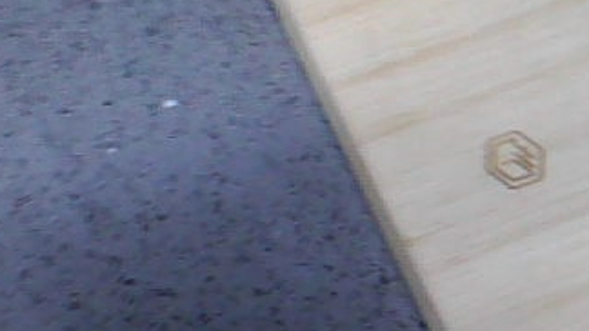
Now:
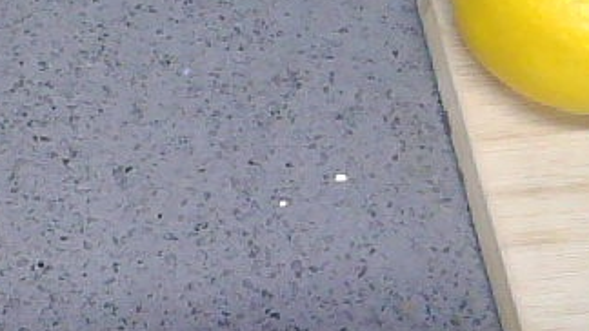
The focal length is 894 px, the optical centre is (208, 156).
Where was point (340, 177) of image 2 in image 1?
[169, 102]
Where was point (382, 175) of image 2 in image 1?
[216, 88]
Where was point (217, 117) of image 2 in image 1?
[10, 66]
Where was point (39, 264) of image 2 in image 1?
out of view
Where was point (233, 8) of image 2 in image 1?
out of view
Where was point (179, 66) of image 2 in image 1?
out of view
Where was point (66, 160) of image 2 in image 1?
out of view
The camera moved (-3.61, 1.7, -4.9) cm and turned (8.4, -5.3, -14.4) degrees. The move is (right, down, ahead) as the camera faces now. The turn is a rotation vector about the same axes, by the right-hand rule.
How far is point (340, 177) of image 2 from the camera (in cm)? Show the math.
Match in image 1: (169, 102)
Lens distortion: small
With the camera's turn undone = (169, 102) rotated by (-8.4, 5.3, 14.4) degrees = (249, 234)
Disparity in x = 249 − 340 = -91 px
Pixels from centre = 249 − 208 = 41 px
Depth = (focal length × move right − pixels from centre × move ahead) / disparity = (894 × (-3.61) − 41 × (-4.9)) / (-91) = (-3227.34 − (-200.9)) / (-91) = -3026.44 / (-91) = 33.3 cm
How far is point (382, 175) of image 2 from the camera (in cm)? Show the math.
Match in image 1: (216, 88)
Lens distortion: small
With the camera's turn undone = (216, 88) rotated by (-8.4, 5.3, 14.4) degrees = (299, 233)
Disparity in x = 299 − 382 = -83 px
Pixels from centre = 299 − 208 = 91 px
Depth = (focal length × move right − pixels from centre × move ahead) / disparity = (894 × (-3.61) − 91 × (-4.9)) / (-83) = (-3227.34 − (-445.9)) / (-83) = -2781.44 / (-83) = 33.5 cm
